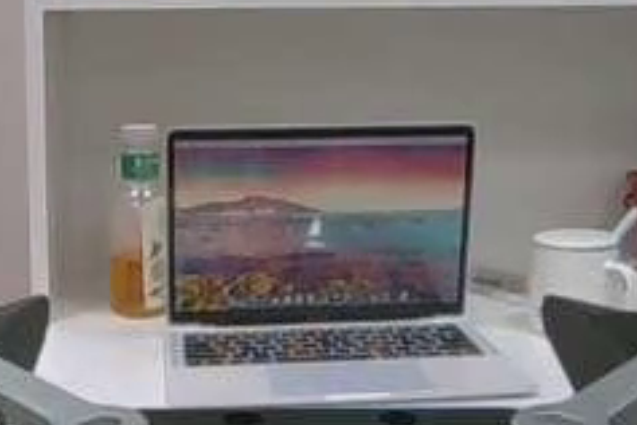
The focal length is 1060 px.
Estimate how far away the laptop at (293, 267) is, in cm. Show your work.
Real span ~ 28.5 cm
Endpoints: (171, 269), (467, 265)
Apparent span = sqrt((467 - 171)**2 + (269 - 265)**2) = 296 px
Depth = focal length * real span / apparent span = 1060 * 28.5 / 296 = 102.1 cm
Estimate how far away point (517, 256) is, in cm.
133.2
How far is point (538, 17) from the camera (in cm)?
131.7
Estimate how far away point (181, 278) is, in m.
1.001
